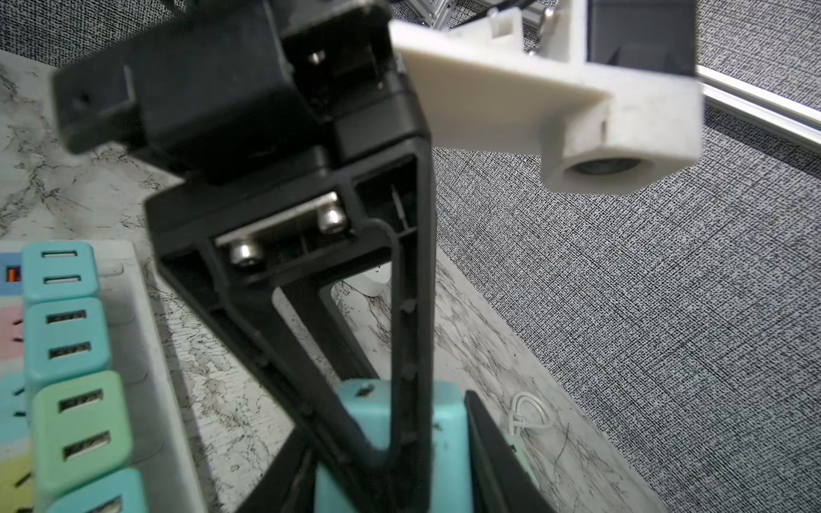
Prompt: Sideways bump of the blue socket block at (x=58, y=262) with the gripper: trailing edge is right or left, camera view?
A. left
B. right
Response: B

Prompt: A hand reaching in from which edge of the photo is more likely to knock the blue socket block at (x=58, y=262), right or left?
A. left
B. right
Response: A

